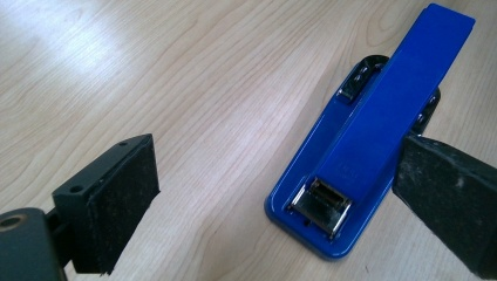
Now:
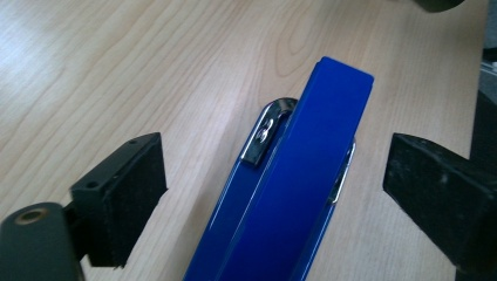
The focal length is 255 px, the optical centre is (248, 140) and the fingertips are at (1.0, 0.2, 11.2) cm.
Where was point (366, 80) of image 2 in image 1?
[467, 22]
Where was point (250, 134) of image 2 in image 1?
[345, 78]
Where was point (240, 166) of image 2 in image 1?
[336, 100]
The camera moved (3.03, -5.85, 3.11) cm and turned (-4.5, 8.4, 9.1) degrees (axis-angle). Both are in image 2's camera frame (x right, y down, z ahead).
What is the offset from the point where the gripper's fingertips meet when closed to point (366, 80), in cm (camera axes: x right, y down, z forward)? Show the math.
In image 1: (467, 22)
Lens distortion: small
With the camera's turn undone = (467, 22) rotated by (4.5, -8.4, -9.1) degrees = (396, -19)
Shift in y = -19 - 80 = -99 px
Pixels from centre = -19 - 140 = -159 px
Depth = (focal length · move down - pixels from centre · move ahead) / shift = (255 · (-5.85) - (-159) · 3.11) / (-99) = (-1491.75 - (-494.49)) / (-99) = -997.26 / (-99) = 10.1 cm
Right of the camera = (x - centre x) · depth / focal length = (366 - 248) · 10.1 / 255 = 4.7 cm
Down from the camera = (y - centre y) · depth / focal length = (80 - 140) · 10.1 / 255 = -2.4 cm
From the fingertips = (right, down, depth) - fingertips = (4.7, -2.4, 10.1) - (1.0, 0.2, 11.2) = (3.7, -2.6, -1.1) cm
Between the fingers? no
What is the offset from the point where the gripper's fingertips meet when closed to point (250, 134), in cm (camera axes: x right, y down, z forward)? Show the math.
In image 1: (345, 78)
Lens distortion: small
With the camera's turn undone = (345, 78) rotated by (4.5, -8.4, -9.1) degrees = (294, 48)
Shift in y = 48 - 134 = -86 px
Pixels from centre = 48 - 140 = -92 px
Depth = (focal length · move down - pixels from centre · move ahead) / shift = (255 · (-5.85) - (-92) · 3.11) / (-86) = (-1491.75 - (-286.12)) / (-86) = -1205.63 / (-86) = 14.0 cm
Right of the camera = (x - centre x) · depth / focal length = (250 - 248) · 14.0 / 255 = 0.1 cm
Down from the camera = (y - centre y) · depth / focal length = (134 - 140) · 14.0 / 255 = -0.3 cm
From the fingertips = (right, down, depth) - fingertips = (0.1, -0.3, 14.0) - (1.0, 0.2, 11.2) = (-0.9, -0.5, 2.8) cm
Between the fingers? no
